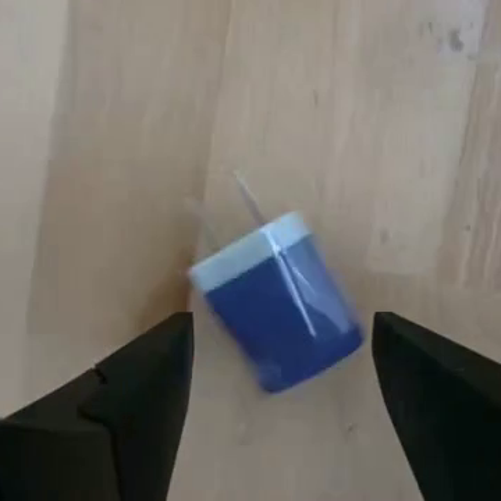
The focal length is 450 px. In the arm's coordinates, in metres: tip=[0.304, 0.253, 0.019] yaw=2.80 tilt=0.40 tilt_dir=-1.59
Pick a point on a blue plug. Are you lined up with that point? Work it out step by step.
Blue plug: pixel (279, 299)
Going straight down, the gripper lands at: (282, 329)
Error right in the image ≈ 0.000 m
Error up in the image ≈ 0.009 m
Image right, in the arm's axes = (cos(yaw), sin(yaw)) = (cos(2.80), sin(2.80)) = (-0.942, 0.335)
Image up, in the arm's axes = (-sin(yaw), cos(yaw)) = (-0.335, -0.942)
Move = error right × image right + error up × image up = 0.000 × (-0.942, 0.335) + 0.009 × (-0.335, -0.942) = (-0.003, -0.008) m
Goal = tip + move = (0.304, 0.253) + (-0.003, -0.008) = (0.301, 0.245) m
Distance to move = √((-0.003)² + (-0.008)²) = 0.009 m
Lined up (within 0.02 m)? 0.009 < 0.02, so yes
